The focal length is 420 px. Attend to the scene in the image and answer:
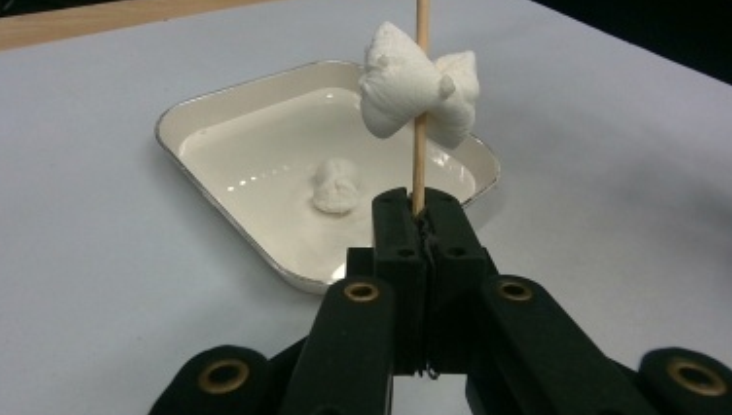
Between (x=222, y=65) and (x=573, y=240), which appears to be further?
(x=222, y=65)

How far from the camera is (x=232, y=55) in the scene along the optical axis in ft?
1.057

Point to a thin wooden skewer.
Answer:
[421, 36]

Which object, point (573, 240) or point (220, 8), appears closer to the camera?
point (573, 240)

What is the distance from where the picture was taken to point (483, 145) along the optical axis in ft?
0.828

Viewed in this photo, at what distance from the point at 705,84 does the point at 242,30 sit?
44.9 cm

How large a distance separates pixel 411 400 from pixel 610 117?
11.58 inches

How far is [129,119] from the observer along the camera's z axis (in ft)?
0.828

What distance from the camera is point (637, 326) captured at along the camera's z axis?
0.653 feet

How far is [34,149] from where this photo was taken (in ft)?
0.739

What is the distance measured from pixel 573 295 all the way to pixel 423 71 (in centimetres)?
15.9

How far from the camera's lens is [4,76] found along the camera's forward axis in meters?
0.264

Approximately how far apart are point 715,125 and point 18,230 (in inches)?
19.39

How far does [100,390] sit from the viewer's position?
0.485 ft

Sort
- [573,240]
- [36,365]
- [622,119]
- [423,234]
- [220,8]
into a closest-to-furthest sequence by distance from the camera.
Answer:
[423,234] < [36,365] < [573,240] < [622,119] < [220,8]

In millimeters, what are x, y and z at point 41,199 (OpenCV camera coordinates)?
(-155, -4, 202)

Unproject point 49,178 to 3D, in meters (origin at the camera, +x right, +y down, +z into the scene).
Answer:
(-0.159, -0.015, 0.213)

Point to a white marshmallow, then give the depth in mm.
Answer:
(417, 92), 100 mm

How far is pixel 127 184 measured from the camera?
217mm
